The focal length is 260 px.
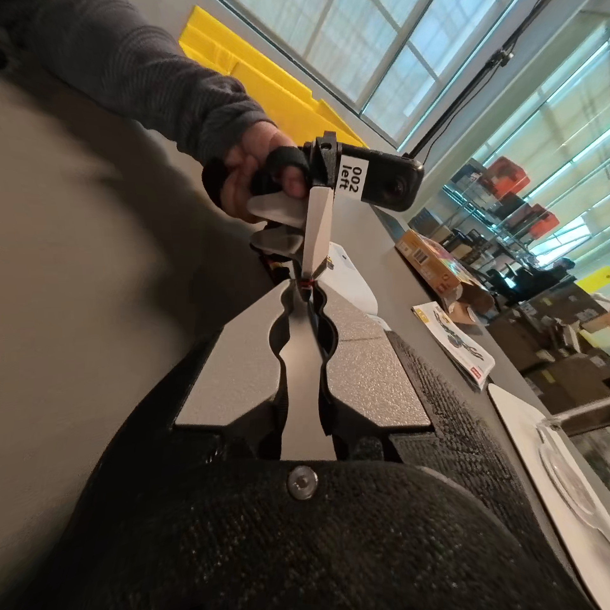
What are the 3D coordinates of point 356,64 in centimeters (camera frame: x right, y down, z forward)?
(50.4, -233.3, 248.5)

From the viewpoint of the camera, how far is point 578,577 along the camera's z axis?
23.0 cm

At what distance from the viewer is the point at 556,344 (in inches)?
83.19

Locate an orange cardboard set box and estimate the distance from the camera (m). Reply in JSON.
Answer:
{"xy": [429, 264], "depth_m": 0.487}

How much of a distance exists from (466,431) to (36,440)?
0.156 m

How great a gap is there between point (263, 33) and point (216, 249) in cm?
293.3

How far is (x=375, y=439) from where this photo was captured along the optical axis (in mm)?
61

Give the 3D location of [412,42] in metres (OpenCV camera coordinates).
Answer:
(1.037, -2.535, 2.468)

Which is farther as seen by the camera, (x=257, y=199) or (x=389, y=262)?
(x=389, y=262)

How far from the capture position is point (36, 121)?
20.8 cm

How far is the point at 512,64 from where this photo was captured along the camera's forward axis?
2503 mm

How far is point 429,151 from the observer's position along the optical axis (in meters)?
3.083

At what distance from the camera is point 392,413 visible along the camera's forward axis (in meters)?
0.067

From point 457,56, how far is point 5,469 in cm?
405.8

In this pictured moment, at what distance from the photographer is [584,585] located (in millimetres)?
227

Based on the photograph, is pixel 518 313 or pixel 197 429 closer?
pixel 197 429

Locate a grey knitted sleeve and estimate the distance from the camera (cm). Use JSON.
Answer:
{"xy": [138, 76], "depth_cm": 23.4}

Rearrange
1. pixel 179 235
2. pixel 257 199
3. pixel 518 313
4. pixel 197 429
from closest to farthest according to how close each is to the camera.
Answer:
pixel 197 429
pixel 257 199
pixel 179 235
pixel 518 313

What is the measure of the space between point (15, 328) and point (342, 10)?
3275mm
